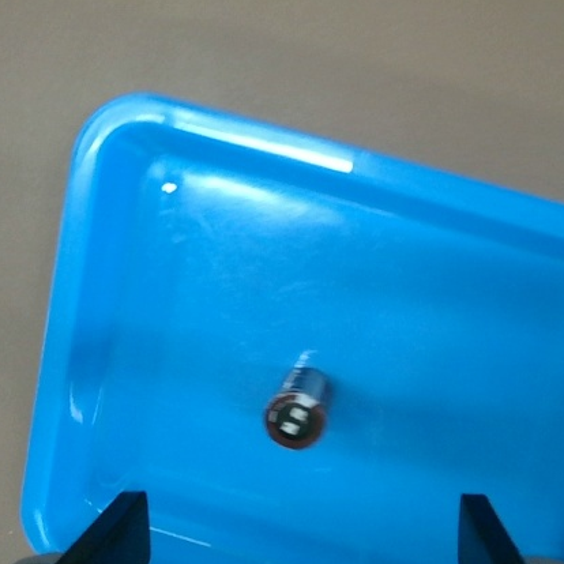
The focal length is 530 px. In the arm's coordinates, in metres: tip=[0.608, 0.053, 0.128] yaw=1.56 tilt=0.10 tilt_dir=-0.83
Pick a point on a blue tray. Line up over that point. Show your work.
Blue tray: pixel (542, 356)
Where the gripper would land: (331, 418)
Error right in the picture ≈ 0.111 m
Error up in the picture ≈ 0.024 m
Picture right, in the arm's axes = (cos(yaw), sin(yaw)) = (cos(1.56), sin(1.56)) = (0.011, 1.000)
Picture up, in the arm's axes = (-sin(yaw), cos(yaw)) = (-1.000, 0.011)
Move = error right × picture right + error up × picture up = 0.111 × (0.011, 1.000) + 0.024 × (-1.000, 0.011) = (-0.023, 0.111) m
New position = tip + move = (0.608, 0.053) + (-0.023, 0.111) = (0.585, 0.164) m
Distance to move = √((-0.023)² + 0.111²) = 0.113 m
Lined up to begin with (within 0.02 m)? 0.113 ≥ 0.02, so no
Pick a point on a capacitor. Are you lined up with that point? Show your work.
Capacitor: pixel (297, 408)
Where the gripper would land: (331, 418)
Error right in the picture ≈ -0.015 m
Error up in the picture ≈ 0.009 m
Picture right, in the arm's axes = (cos(yaw), sin(yaw)) = (cos(1.56), sin(1.56)) = (0.011, 1.000)
Picture up, in the arm's axes = (-sin(yaw), cos(yaw)) = (-1.000, 0.011)
Move = error right × picture right + error up × picture up = -0.015 × (0.011, 1.000) + 0.009 × (-1.000, 0.011) = (-0.009, -0.015) m
New position = tip + move = (0.608, 0.053) + (-0.009, -0.015) = (0.599, 0.038) m
Distance to move = √((-0.009)² + (-0.015)²) = 0.017 m
Lined up (within 0.02 m)? 0.017 < 0.02, so yes
